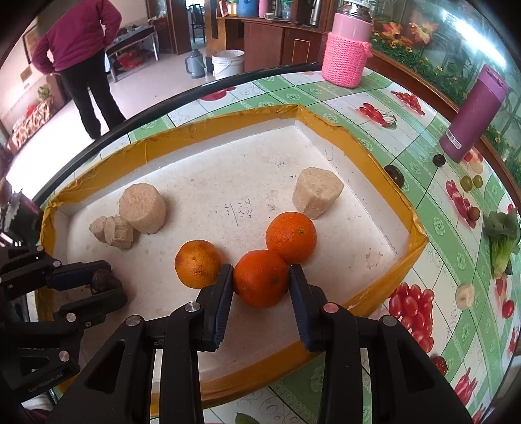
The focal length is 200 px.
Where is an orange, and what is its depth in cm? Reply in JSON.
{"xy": [261, 274], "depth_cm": 10.5}
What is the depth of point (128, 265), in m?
0.135
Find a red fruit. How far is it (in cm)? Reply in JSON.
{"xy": [409, 305], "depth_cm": 12.5}
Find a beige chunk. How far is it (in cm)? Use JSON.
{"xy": [319, 187], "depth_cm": 13.6}
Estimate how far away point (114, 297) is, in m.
0.106
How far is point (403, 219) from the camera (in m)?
0.125
